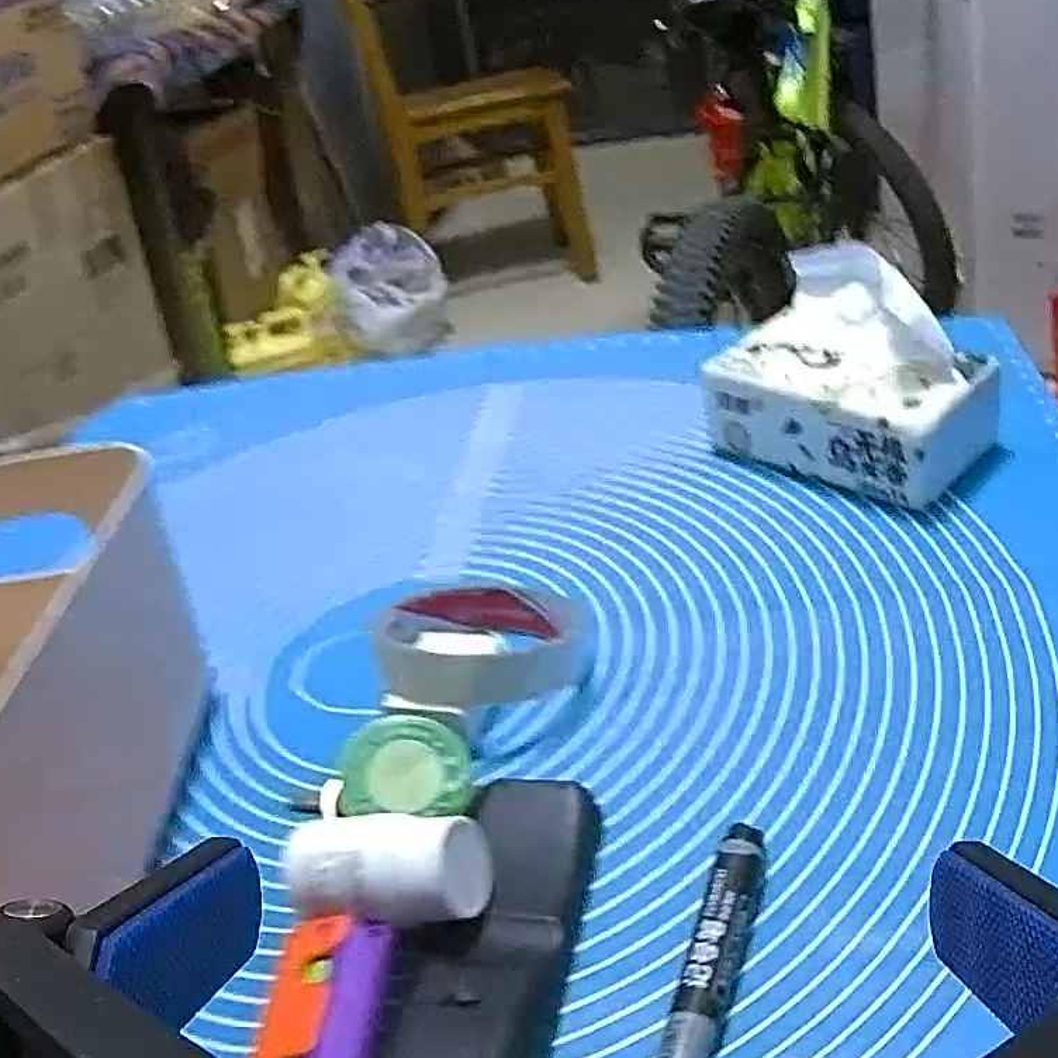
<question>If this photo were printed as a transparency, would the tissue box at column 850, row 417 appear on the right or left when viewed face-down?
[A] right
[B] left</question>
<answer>[B] left</answer>
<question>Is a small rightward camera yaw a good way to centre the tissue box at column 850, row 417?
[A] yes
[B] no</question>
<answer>[A] yes</answer>
